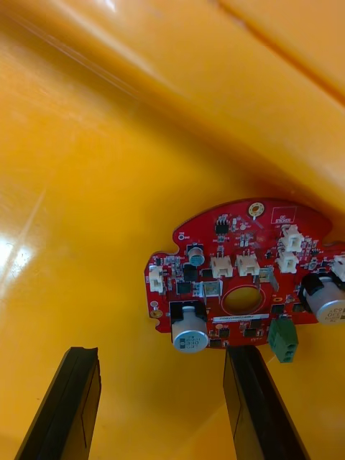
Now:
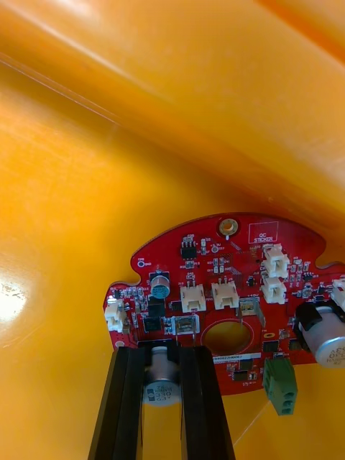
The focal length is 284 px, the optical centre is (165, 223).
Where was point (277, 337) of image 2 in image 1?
[283, 301]
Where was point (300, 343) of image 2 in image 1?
[303, 306]
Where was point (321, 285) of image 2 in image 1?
[325, 260]
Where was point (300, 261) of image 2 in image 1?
[310, 239]
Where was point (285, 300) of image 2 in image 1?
[296, 270]
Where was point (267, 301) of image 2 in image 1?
[281, 271]
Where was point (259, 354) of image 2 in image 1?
[267, 315]
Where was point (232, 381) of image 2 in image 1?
[242, 336]
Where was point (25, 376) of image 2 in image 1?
[71, 322]
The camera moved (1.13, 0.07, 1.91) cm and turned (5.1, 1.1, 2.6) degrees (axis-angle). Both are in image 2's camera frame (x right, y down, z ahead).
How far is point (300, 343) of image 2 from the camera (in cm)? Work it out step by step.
Match in image 1: (303, 306)
Lens distortion: small
With the camera's turn undone = (303, 306) rotated by (-5.1, -1.1, -2.6) degrees = (305, 327)
Shift in y = 327 − 343 = -16 px
Pixels from centre = 327 − 223 = 104 px
Depth = (focal length × move down − pixels from centre × move ahead) / shift = (284 × 0.07 − 104 × 1.91) / (-16) = (19.88 − 198.64) / (-16) = -178.76 / (-16) = 11.2 cm
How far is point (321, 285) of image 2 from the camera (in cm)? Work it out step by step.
Match in image 1: (325, 260)
Lens distortion: small
With the camera's turn undone = (325, 260) rotated by (-5.1, -1.1, -2.6) degrees = (322, 278)
Shift in y = 278 − 285 = -7 px, too small to triangulate
Estimated depth ≈ 10.0 cm
